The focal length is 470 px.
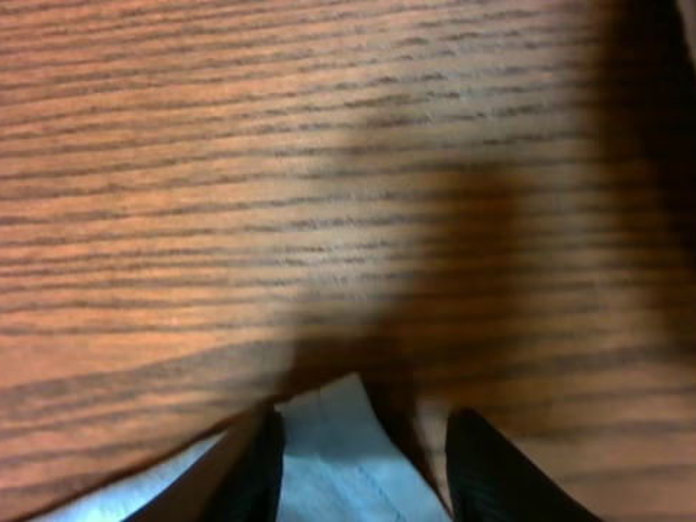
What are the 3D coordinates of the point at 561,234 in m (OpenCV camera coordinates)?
(0.043, -0.005, 0.093)

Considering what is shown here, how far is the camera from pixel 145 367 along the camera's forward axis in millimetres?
111

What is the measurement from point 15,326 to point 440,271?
10.2cm

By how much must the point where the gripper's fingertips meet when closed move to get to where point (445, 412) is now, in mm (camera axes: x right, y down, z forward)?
(19, -1, 7)

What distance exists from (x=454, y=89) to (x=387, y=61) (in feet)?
0.048

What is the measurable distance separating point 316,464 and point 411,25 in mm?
96

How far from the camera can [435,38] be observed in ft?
0.301

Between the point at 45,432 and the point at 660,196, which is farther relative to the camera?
the point at 45,432

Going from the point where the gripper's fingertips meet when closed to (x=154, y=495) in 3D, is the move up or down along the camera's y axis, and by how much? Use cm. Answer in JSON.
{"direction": "down", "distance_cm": 2.2}

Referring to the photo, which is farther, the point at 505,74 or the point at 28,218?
the point at 28,218

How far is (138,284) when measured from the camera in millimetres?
109

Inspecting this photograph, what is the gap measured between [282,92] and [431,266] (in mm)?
48

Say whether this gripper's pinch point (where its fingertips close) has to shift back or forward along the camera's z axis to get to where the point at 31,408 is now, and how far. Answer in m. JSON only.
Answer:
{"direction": "forward", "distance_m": 0.023}

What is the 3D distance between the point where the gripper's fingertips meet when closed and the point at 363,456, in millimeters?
13

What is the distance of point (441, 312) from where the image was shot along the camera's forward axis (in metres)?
0.099

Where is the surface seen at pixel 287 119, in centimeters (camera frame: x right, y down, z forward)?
(-1.2, -3.0, 9.8)

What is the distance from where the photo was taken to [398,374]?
10.2cm

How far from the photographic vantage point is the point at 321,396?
104mm

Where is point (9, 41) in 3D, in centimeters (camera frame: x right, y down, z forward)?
(-7.5, -4.9, 10.5)

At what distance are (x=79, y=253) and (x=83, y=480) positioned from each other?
5.7 centimetres

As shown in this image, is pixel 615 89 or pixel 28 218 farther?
pixel 28 218

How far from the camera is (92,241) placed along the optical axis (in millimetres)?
109

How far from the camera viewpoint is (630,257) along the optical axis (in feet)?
0.302

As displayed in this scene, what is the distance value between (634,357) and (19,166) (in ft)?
0.463

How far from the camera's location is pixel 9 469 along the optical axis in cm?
12.1
